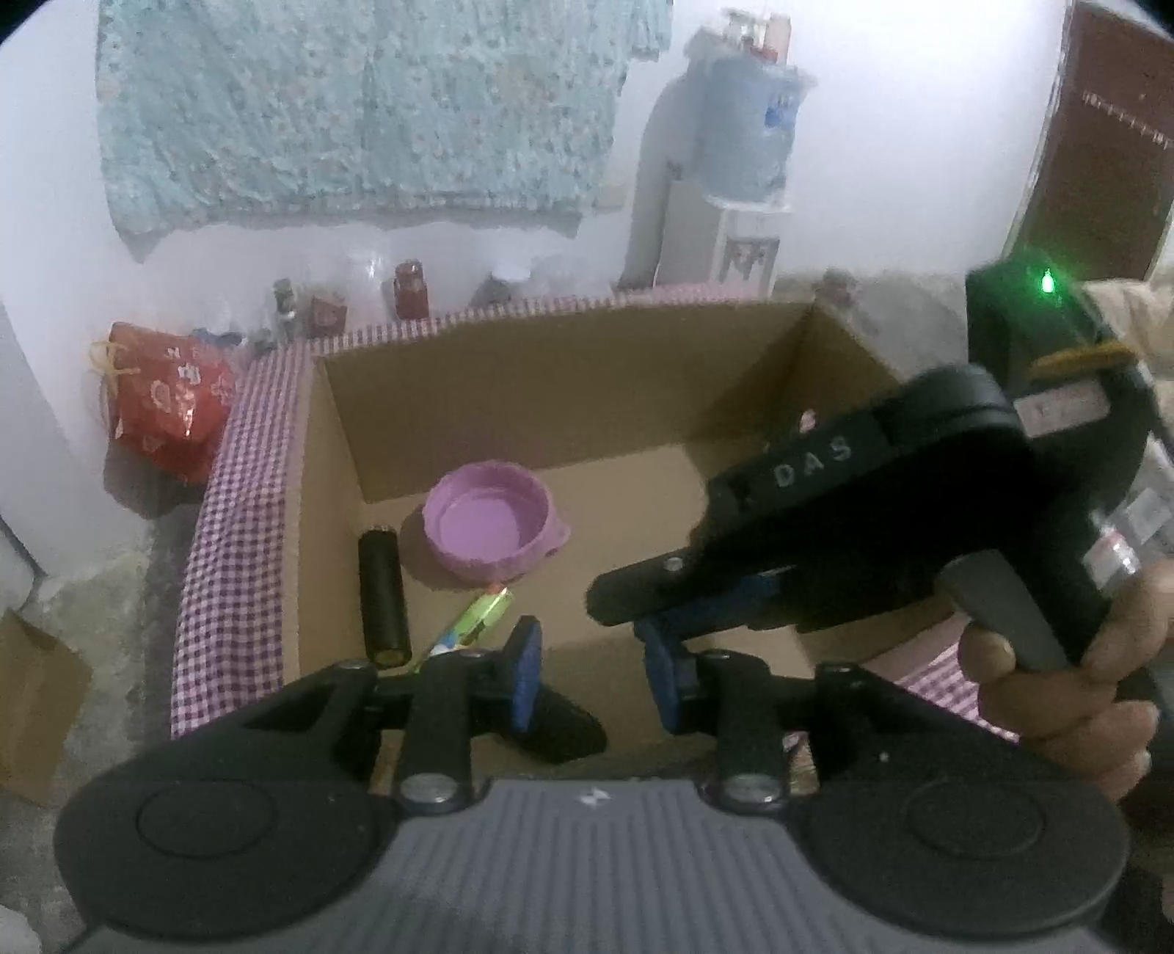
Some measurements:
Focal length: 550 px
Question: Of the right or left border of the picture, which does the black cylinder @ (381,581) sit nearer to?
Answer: left

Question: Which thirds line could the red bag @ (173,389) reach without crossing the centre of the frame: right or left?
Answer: left

